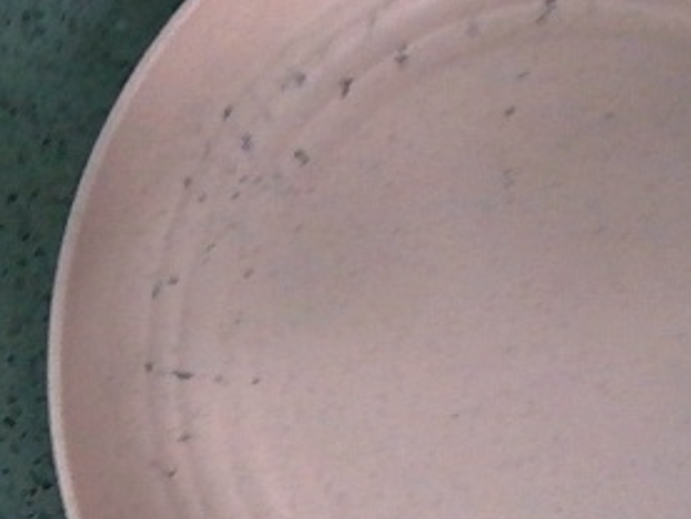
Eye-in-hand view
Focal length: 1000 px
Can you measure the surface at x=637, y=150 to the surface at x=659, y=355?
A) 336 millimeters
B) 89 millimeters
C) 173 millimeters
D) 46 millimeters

D) 46 millimeters

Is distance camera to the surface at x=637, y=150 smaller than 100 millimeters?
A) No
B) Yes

A) No

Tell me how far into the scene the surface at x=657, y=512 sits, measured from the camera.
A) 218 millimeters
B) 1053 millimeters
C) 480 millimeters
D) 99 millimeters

A) 218 millimeters

